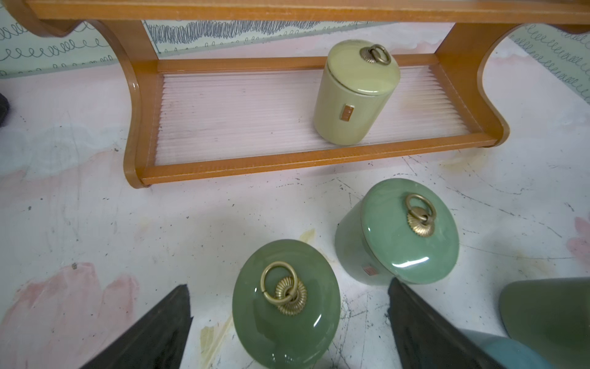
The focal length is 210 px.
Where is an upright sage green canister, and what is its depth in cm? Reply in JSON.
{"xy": [285, 319], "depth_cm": 12.9}
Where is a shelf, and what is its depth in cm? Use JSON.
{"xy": [312, 156], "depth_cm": 25.7}
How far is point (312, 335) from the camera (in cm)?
12.9
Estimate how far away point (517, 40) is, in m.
0.527
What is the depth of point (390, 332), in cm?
20.6
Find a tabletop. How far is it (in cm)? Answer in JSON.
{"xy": [96, 223], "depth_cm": 22.0}
